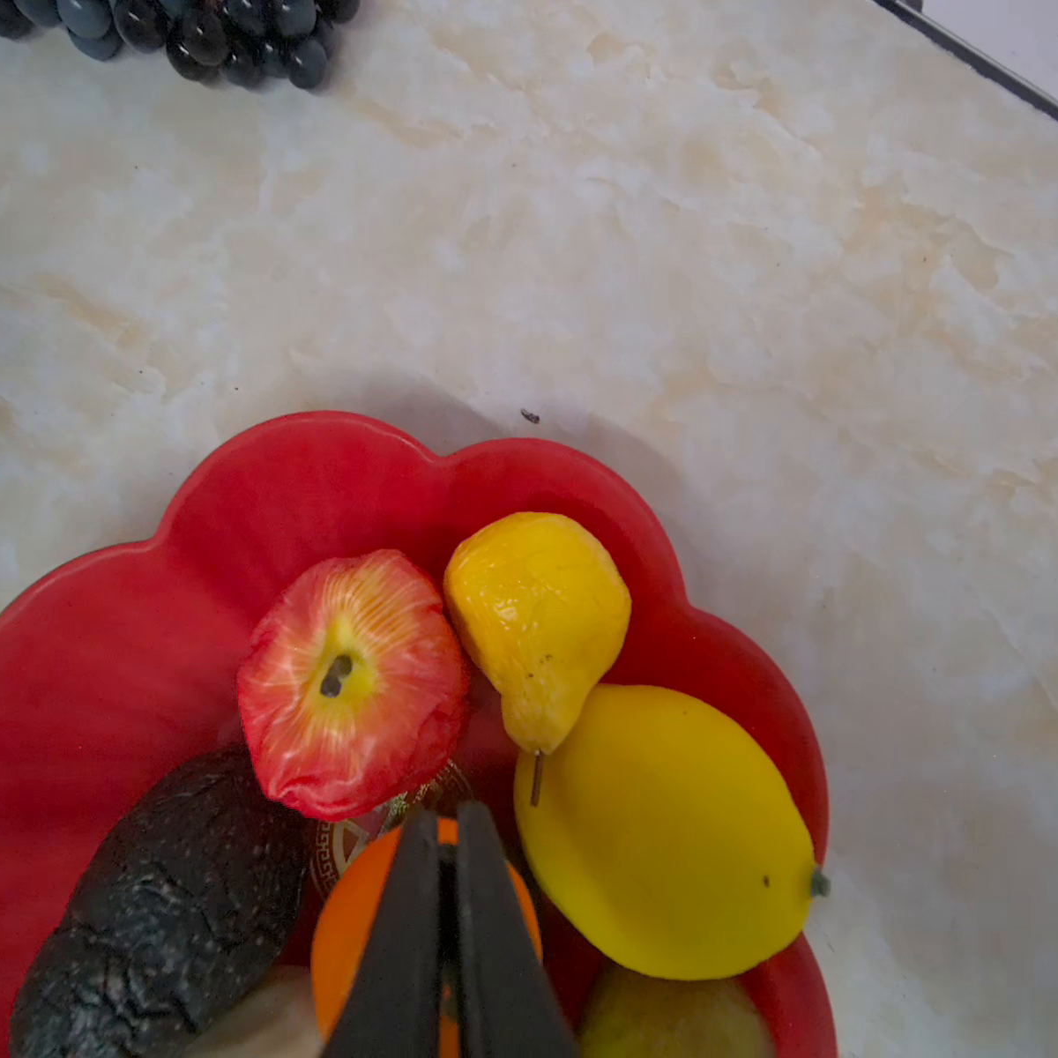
Which side of the image, left or right, is farther from the red flower-shaped fruit bowl seen at (x=92, y=696)?
Right.
From the camera's view, which side of the apple seen at (x=356, y=674) should I push, right or left, to slide it away from the avocado seen at (x=174, y=931)?
Left.
Would it be a mistake to describe the avocado seen at (x=174, y=931) as being to the right of the apple seen at (x=356, y=674) in this photo?
Yes.
Which half of the photo should I crop off to remove the part of the red flower-shaped fruit bowl seen at (x=92, y=696), left or right?
Left.
